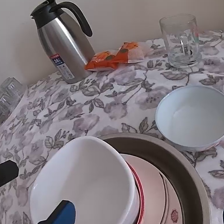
> Any idea how far the steel thermos jug near x=60, y=41 is from the steel basin near x=199, y=192? Roughly is fine.
48 centimetres
> Distance of the steel thermos jug near x=60, y=41 from the lens? Roughly is fine.
46 centimetres
> Can you tell me whether the surface at x=155, y=204 or the surface at x=25, y=56 is closer to the camera?
the surface at x=155, y=204
> i need the depth for the surface at x=167, y=46
Roughly is fine.
37 centimetres
> Judge whether the steel basin near x=199, y=192 lies more than 6 centimetres away from the camera.
yes
> Is the plain white bowl near x=86, y=182 more distant from the camera than 10 centimetres?
yes
> How far into the scene is the surface at x=69, y=150, counting from the camera? Roughly is fine.
17 centimetres
